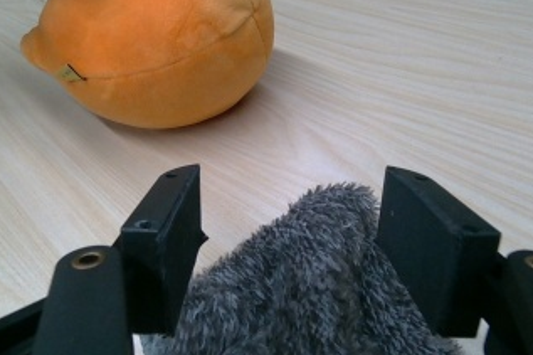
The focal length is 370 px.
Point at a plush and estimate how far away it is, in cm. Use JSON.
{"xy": [150, 37], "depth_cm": 18.3}
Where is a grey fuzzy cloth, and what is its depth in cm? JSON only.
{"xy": [259, 308], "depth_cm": 13.2}
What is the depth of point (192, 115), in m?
0.219
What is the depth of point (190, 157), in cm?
22.9
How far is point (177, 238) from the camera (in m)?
0.080
